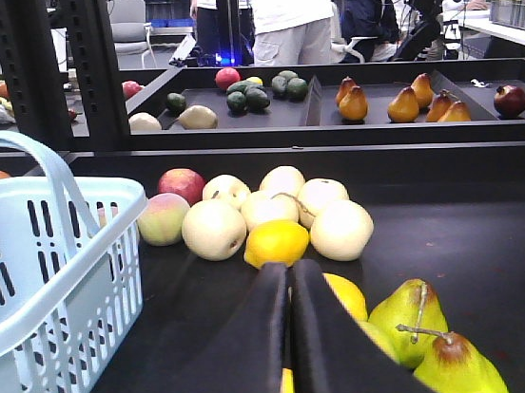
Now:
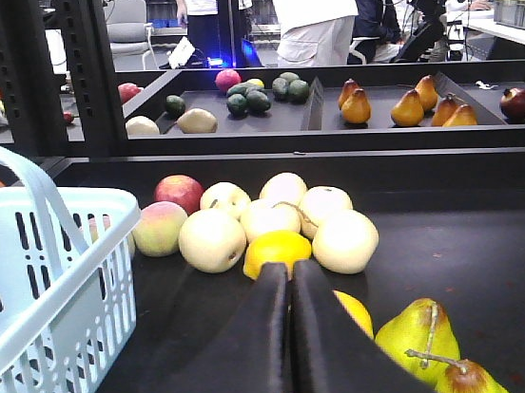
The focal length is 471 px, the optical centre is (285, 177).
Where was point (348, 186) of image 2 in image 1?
[345, 179]
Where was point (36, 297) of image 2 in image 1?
[46, 281]
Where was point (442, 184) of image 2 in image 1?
[436, 177]
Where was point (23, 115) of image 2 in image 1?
[29, 111]
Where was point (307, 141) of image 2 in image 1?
[306, 136]
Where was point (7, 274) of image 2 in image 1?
[18, 260]
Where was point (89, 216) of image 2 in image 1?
[98, 205]
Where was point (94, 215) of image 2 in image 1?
[103, 204]
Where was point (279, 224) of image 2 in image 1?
[278, 214]
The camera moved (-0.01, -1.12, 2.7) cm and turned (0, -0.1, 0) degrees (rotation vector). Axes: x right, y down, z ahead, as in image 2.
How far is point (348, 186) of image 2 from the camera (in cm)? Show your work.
Match in image 1: (345, 179)
Lens distortion: small
With the camera's turn undone = (345, 179) rotated by (0, 0.1, 0) degrees = (346, 179)
Shift in y = 179 - 186 = -7 px, too small to triangulate
Depth by eye ≈ 83.3 cm
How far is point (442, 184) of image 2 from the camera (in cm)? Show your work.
Match in image 1: (436, 177)
Lens distortion: small
With the camera's turn undone = (436, 177) rotated by (0, 0.1, 0) degrees = (437, 177)
Shift in y = 177 - 184 = -7 px, too small to triangulate
Depth by eye ≈ 82.6 cm
